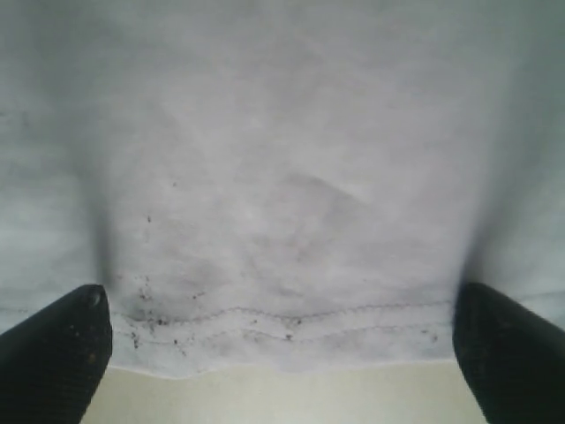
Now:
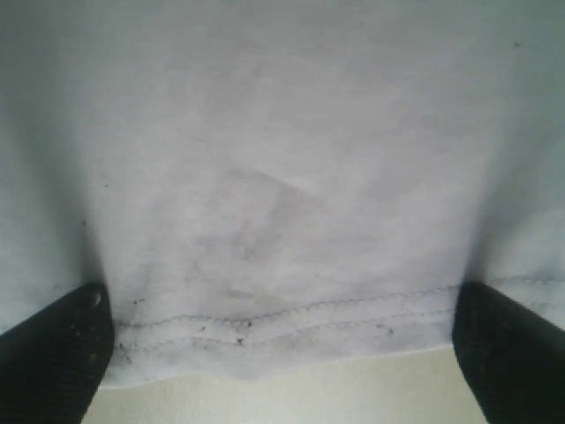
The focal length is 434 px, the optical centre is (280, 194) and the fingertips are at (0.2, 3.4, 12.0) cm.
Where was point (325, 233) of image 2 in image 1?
[374, 239]
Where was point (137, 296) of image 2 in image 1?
[196, 290]
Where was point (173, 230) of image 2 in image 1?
[232, 229]
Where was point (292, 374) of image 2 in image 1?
[337, 374]
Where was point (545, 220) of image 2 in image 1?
out of view
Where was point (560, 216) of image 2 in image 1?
out of view
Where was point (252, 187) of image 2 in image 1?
[307, 192]
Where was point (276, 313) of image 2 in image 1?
[324, 313]
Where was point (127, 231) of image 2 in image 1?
[190, 228]
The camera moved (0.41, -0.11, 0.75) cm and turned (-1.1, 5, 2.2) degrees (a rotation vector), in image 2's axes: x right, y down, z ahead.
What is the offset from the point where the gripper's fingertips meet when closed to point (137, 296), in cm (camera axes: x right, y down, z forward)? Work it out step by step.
In image 1: (196, 290)
Lens distortion: small
Without the rotation = (196, 290) rotated by (1.1, -5, -2.2) degrees = (160, 287)
Shift in x = 160 − 137 = 23 px
Pixels from centre = 160 − 280 = -120 px
Depth = (focal length × move right − pixels from centre × move ahead) ÷ shift = (434 × 0.41 − (-120) × 0.75) ÷ 23 = (177.94 − (-90)) ÷ 23 = 267.94 ÷ 23 = 11.6 cm
Right of the camera = (x − centre x) × depth ÷ focal length = (137 − 280) × 11.6 ÷ 434 = -3.8 cm
Down from the camera = (y − centre y) × depth ÷ focal length = (296 − 194) × 11.6 ÷ 434 = 2.7 cm
Offset = (right, down, depth) − fingertips = (-3.8, 2.7, 11.6) − (0.2, 3.4, 12.0) = (-4.0, -0.7, -0.4) cm
Would the fingertips close on that exact spot? maybe
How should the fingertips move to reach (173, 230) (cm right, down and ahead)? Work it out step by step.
In image 1: (232, 229)
Lens distortion: small
Without the rotation = (232, 229) rotated by (1.1, -5, -2.2) degrees = (195, 224)
Shift in x = 195 − 173 = 22 px
Pixels from centre = 195 − 280 = -85 px
Depth = (focal length × move right − pixels from centre × move ahead) ÷ shift = (434 × 0.41 − (-85) × 0.75) ÷ 22 = (177.94 − (-63.75)) ÷ 22 = 241.69 ÷ 22 = 11.0 cm
Right of the camera = (x − centre x) × depth ÷ focal length = (173 − 280) × 11.0 ÷ 434 = -2.7 cm
Down from the camera = (y − centre y) × depth ÷ focal length = (230 − 194) × 11.0 ÷ 434 = 0.9 cm
Offset = (right, down, depth) − fingertips = (-2.7, 0.9, 11.0) − (0.2, 3.4, 12.0) = (-2.9, -2.5, -1.0) cm
Would the fingertips close on that exact spot? no
